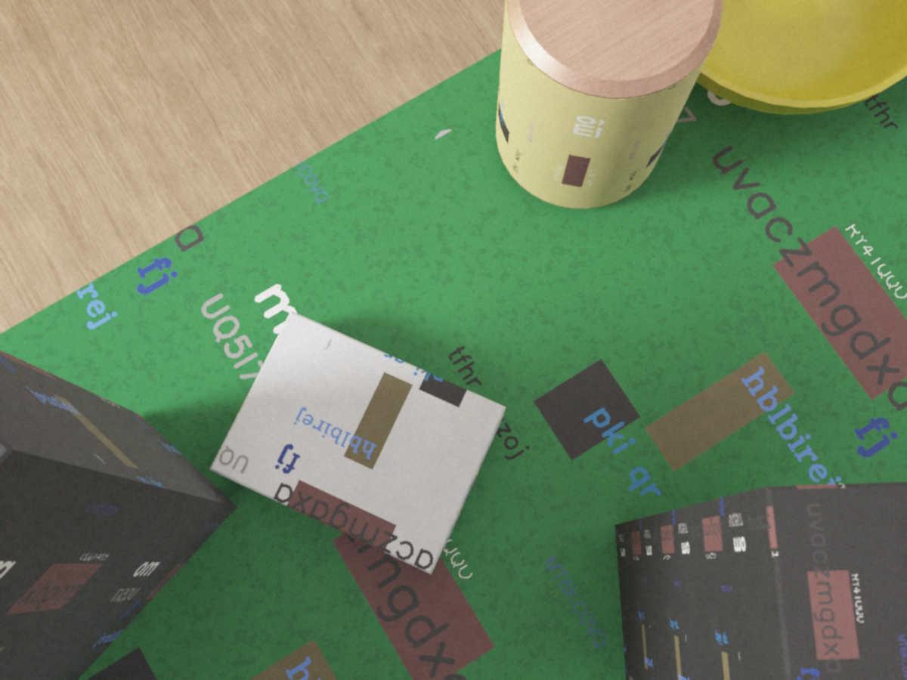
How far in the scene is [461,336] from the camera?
0.406 meters

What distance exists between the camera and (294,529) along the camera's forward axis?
388 mm

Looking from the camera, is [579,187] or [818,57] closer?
[579,187]

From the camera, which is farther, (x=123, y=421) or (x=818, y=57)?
(x=818, y=57)

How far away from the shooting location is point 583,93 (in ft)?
1.039

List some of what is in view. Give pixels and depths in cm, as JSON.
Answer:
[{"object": "box", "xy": [360, 441], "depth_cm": 36.9}]

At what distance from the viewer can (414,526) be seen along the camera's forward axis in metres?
0.361

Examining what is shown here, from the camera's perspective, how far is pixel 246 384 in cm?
40.2

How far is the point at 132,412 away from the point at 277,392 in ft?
0.211

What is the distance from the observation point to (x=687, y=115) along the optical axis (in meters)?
0.429

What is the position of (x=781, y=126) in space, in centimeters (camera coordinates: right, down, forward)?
(14.8, -9.6, 42.7)

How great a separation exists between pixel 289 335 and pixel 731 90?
20.4cm

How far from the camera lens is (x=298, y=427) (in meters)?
0.370

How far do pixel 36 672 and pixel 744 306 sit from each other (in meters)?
0.308

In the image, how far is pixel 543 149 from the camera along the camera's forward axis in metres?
0.369

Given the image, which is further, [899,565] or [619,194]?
[619,194]

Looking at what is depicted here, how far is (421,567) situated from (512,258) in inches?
5.48

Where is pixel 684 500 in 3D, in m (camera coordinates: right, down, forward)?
(0.095, 0.066, 0.390)
